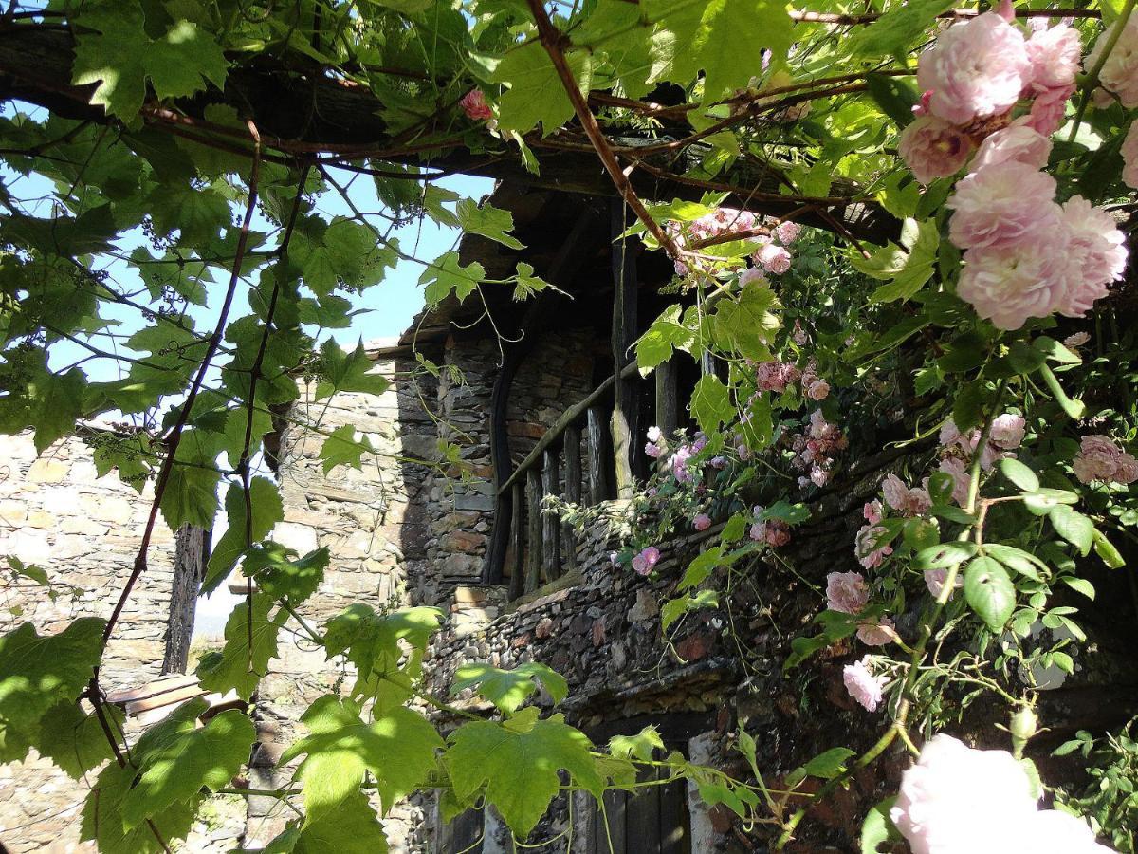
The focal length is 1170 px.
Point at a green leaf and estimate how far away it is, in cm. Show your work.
Location: (520, 764)
Edges: (444, 761), (596, 767)
Size in pixels = sqrt((596 - 444)^2 + (767 - 761)^2) = 152 px
Physical size ≈ 10.8 cm
Distance from the camera = focal length * physical size / size in pixels = 1170 * 10.8 / 152 = 83.1 cm
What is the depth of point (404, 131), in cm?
88.7
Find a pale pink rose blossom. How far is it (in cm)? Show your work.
Location: (1092, 255)
Edges: (1085, 313), (1092, 205)
Size in pixels = sqrt((1092 - 1085)^2 + (313 - 205)^2) = 108 px
Physical size ≈ 6.9 cm
Distance from the camera = focal length * physical size / size in pixels = 1170 * 6.9 / 108 = 74.8 cm
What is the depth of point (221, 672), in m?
0.893
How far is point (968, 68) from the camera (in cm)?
75.0
